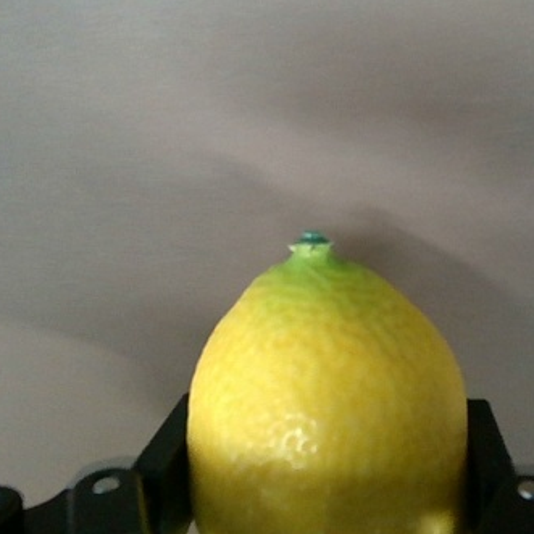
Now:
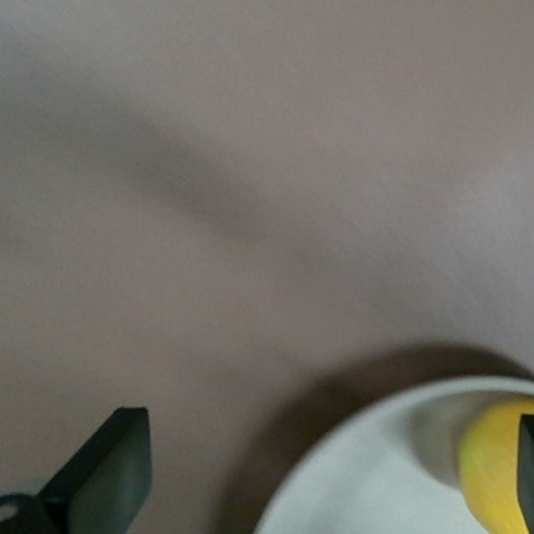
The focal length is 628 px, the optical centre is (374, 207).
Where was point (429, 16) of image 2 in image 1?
out of view
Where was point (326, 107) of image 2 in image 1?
out of view
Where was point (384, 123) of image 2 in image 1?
out of view
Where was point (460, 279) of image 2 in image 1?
out of view
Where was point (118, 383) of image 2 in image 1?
out of view
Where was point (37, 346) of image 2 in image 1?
out of view
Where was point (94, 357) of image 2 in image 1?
out of view
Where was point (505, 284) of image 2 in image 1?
out of view
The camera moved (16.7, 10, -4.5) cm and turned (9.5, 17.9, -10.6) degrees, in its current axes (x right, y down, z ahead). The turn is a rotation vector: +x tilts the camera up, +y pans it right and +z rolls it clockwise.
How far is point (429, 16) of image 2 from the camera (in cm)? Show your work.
Match in image 1: out of view, so can't triangulate
Depth ≈ 27.1 cm
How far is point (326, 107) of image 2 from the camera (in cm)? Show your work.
Match in image 1: out of view, so can't triangulate
Depth ≈ 26.6 cm
